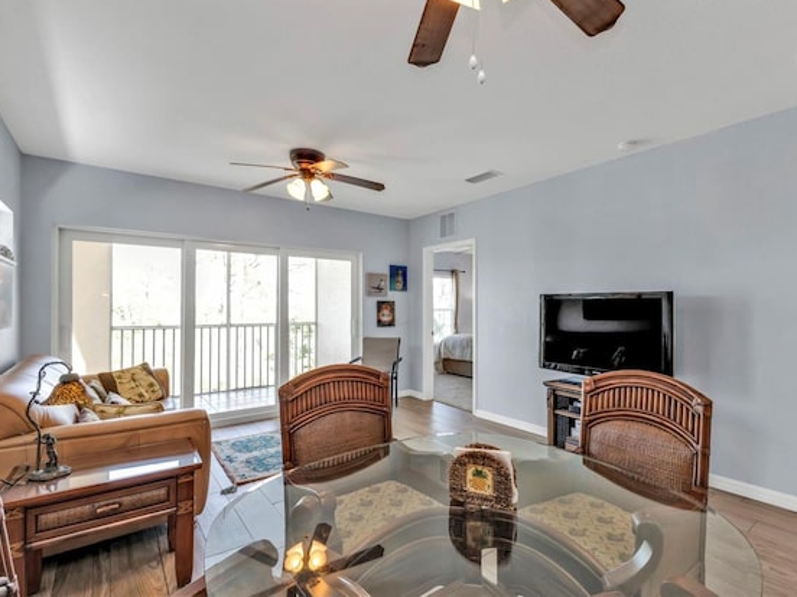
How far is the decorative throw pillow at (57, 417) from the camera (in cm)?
213.9
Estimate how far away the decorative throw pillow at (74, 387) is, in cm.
176.3
